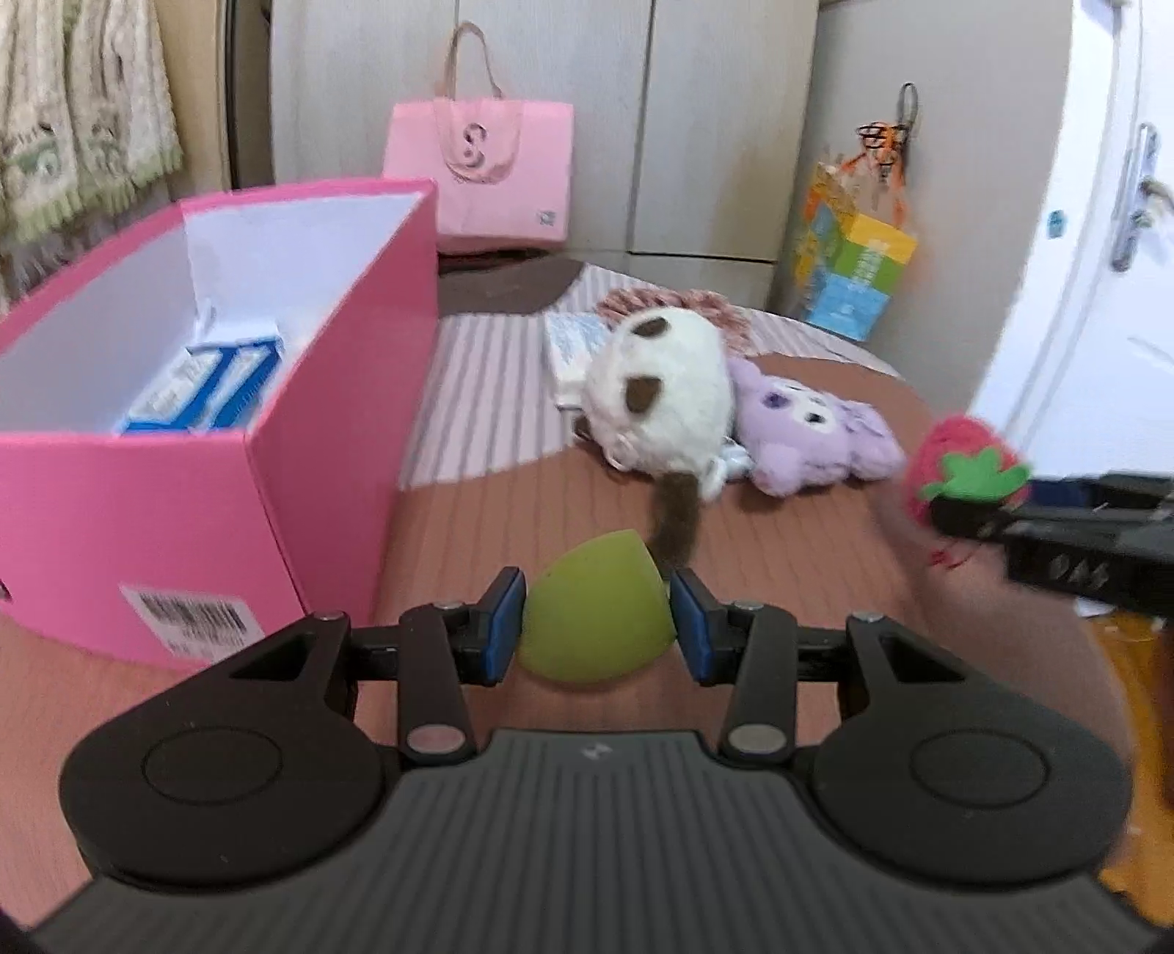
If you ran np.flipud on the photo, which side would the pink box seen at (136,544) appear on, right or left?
left
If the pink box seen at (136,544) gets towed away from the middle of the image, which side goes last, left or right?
right
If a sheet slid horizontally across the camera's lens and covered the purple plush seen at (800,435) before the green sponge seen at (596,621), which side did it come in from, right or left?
right
